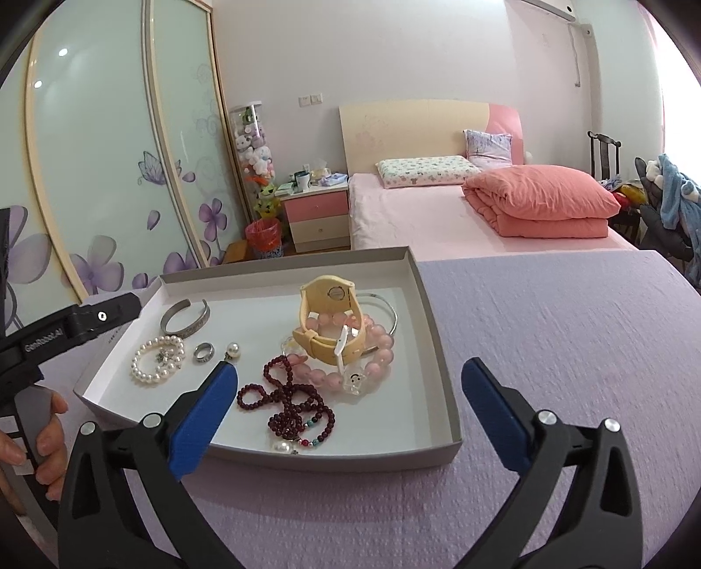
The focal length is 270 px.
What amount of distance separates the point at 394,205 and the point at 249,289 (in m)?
1.167

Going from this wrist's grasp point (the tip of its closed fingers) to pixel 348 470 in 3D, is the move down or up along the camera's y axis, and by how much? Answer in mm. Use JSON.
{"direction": "down", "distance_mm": 65}

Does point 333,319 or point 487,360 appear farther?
point 333,319

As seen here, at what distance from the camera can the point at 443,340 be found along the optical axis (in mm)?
208

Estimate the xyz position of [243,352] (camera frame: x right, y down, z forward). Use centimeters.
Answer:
(-9.4, 6.0, 22.2)

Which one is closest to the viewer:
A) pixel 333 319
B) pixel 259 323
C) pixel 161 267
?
pixel 333 319

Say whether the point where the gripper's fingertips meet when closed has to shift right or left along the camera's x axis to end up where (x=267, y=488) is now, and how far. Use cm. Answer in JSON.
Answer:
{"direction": "left", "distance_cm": 5.0}

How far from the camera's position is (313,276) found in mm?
291

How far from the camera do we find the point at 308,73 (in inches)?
60.69

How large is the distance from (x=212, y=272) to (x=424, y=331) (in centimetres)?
25.3

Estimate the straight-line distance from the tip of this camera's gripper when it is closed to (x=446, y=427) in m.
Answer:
0.075

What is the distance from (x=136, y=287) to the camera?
90.1 cm

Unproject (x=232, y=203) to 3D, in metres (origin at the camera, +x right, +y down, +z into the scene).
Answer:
(-0.898, -0.616, 1.865)

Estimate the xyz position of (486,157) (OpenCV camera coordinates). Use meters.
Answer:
(1.020, -0.950, 1.675)

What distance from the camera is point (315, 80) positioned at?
5.178ft

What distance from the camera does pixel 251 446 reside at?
0.147m

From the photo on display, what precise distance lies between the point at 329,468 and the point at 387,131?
80.99 inches

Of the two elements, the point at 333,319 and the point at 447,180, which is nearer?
the point at 333,319

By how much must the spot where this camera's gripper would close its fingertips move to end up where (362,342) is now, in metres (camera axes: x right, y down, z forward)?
(0.008, 0.004, 0.058)

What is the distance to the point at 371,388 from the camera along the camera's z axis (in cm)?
17.8

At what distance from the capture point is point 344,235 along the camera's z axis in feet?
6.280

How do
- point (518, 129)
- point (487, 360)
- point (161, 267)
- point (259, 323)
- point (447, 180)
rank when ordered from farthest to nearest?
1. point (518, 129)
2. point (447, 180)
3. point (161, 267)
4. point (259, 323)
5. point (487, 360)

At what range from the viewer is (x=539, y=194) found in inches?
32.49

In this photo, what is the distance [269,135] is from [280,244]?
0.882 metres

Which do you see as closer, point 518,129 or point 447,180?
point 447,180

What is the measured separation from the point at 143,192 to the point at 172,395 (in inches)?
48.74

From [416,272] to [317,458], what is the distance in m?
0.176
